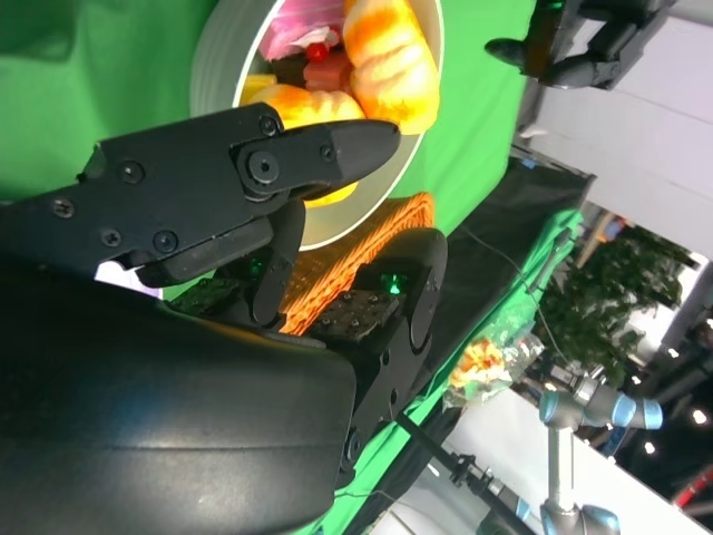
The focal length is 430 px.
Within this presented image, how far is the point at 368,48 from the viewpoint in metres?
0.26

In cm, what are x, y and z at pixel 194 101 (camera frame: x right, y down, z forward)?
(-9.8, -9.6, 25.0)

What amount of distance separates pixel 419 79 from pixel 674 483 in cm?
636.4

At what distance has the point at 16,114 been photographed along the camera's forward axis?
0.22m

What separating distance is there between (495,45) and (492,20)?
248mm

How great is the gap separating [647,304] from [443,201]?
4.37 meters

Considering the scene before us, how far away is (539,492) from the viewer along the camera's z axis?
176.3 centimetres

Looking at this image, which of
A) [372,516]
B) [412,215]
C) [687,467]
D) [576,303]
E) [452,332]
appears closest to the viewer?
[412,215]

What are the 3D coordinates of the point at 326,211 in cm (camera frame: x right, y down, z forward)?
(-3.0, -4.6, 36.5)

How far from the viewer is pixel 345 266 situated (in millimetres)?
406

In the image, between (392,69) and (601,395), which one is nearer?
(392,69)

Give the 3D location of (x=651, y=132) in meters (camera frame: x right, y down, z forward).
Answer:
(1.369, -0.638, 2.034)

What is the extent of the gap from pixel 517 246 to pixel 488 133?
481 millimetres

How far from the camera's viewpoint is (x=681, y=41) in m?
1.70

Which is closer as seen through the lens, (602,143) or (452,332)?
(452,332)

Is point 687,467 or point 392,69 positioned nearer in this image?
point 392,69

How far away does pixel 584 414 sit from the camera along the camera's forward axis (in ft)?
4.05

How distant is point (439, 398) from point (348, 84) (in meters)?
0.93

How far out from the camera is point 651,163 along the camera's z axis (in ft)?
7.07

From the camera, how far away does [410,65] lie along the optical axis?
0.26m

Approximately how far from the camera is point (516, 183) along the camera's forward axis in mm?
1205

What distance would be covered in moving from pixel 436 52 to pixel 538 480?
1.94 m

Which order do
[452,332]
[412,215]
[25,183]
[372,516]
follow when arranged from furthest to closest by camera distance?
[372,516] > [452,332] > [412,215] > [25,183]
